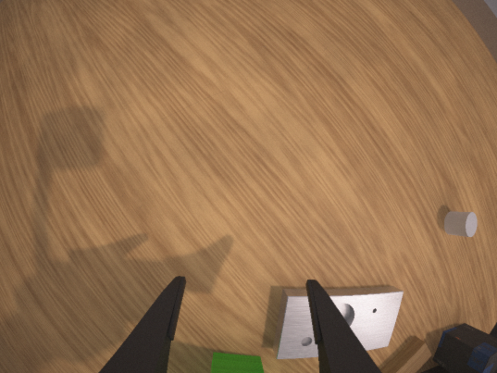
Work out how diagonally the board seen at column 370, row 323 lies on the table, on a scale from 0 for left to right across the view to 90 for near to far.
6 deg

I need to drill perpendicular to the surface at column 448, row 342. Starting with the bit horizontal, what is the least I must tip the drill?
0 deg

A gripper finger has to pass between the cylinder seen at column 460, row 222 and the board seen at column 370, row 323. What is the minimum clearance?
84 mm

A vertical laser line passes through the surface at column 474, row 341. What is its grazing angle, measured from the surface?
0 deg

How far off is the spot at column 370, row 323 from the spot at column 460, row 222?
128 mm

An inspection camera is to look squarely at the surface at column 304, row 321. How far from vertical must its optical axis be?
0 deg

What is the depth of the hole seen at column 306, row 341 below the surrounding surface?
3 mm

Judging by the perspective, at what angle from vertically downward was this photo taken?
6 deg

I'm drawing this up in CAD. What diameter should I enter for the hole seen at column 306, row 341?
9 mm

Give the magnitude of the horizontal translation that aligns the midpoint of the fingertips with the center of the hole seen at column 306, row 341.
83 mm

